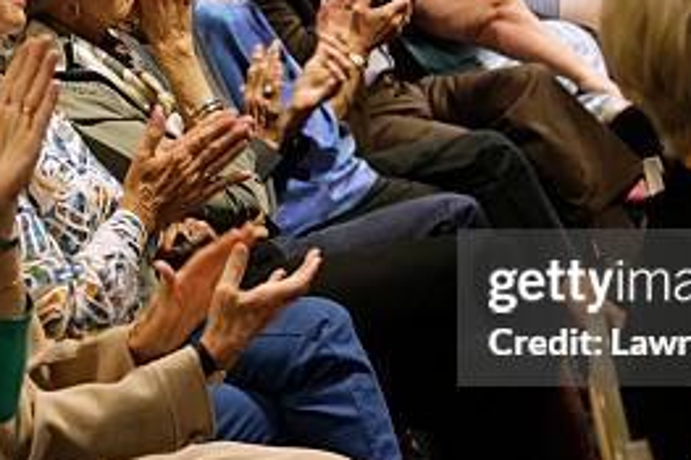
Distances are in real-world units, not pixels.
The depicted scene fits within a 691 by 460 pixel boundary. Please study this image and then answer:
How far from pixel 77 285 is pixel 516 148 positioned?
1786 mm

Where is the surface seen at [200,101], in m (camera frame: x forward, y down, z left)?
(3.90, -0.24, 0.27)

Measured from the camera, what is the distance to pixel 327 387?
3.33 metres

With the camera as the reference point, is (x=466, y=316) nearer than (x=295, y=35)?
Yes

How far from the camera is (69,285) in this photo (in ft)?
10.1

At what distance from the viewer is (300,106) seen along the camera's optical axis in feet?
13.2

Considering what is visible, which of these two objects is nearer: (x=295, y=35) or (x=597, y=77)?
(x=295, y=35)

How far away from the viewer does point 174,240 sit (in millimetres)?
3567

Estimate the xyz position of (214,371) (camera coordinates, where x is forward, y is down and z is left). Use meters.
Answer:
(2.76, 0.18, 0.17)

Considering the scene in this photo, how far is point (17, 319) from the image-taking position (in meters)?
2.50

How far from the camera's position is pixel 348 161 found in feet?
14.2

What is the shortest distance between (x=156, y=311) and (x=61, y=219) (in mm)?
447

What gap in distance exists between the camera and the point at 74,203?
10.8 ft

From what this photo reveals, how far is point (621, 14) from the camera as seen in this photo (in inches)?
98.9

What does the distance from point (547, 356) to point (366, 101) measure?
1.18 meters

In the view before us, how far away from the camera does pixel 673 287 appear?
98.0 inches

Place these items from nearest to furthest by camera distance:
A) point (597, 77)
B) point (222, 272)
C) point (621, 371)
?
1. point (621, 371)
2. point (222, 272)
3. point (597, 77)

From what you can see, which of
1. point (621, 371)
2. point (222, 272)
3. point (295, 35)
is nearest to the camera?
point (621, 371)

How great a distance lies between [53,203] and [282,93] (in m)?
1.07

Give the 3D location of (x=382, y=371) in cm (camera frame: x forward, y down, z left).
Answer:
(382, 26, -7)

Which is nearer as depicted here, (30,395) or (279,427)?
(30,395)

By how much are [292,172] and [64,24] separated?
0.67 meters

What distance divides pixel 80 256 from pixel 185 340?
0.20 meters
